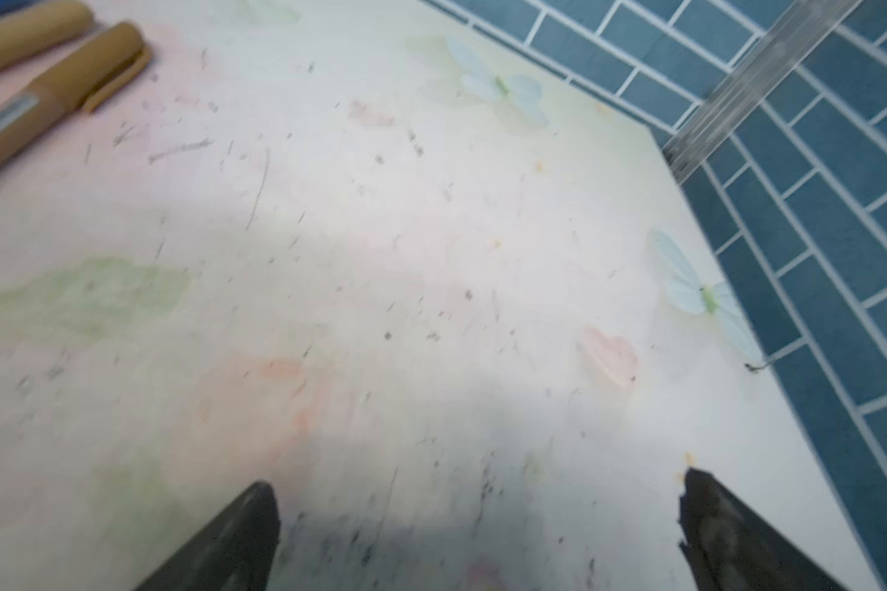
Operator: Tell me which way, left or right, the TCP should go for the pen cap at pixel (99, 62).
Robot: left
Operator: tell me up or down in the wrist image to point at the pen cap at pixel (99, 62)
Robot: up
Operator: How far does the arm still need to advance before the fingertips are even with the pen cap at pixel (99, 62)? (Unit: centimeters) Leave out the unit.
Robot: 13.1
